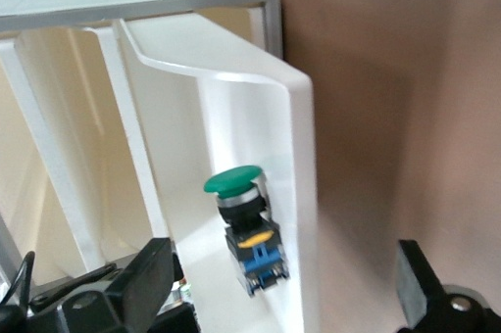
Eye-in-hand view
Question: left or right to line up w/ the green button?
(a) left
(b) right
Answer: (a)

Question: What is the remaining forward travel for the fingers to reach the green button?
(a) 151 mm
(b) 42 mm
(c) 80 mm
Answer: (c)

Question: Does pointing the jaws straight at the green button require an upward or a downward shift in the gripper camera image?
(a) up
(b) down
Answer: (a)

